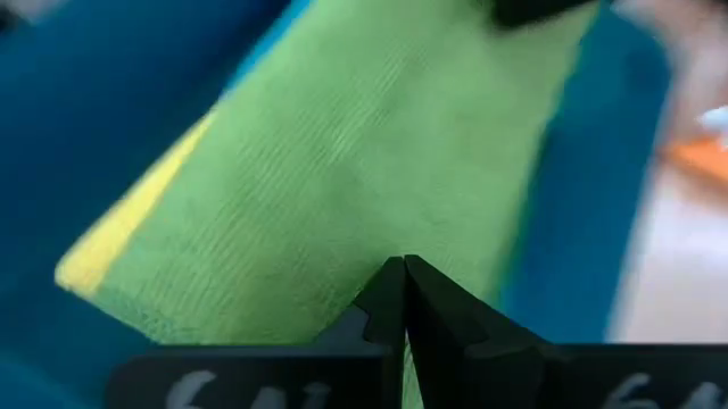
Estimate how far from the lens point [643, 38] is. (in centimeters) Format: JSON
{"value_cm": 17.2}

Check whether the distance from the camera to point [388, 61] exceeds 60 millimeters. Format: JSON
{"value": true}

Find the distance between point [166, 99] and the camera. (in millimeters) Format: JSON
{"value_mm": 139}

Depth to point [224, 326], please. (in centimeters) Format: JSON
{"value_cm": 9.9}

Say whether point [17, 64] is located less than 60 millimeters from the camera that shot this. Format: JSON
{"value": false}

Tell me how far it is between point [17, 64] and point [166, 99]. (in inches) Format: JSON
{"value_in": 1.8}

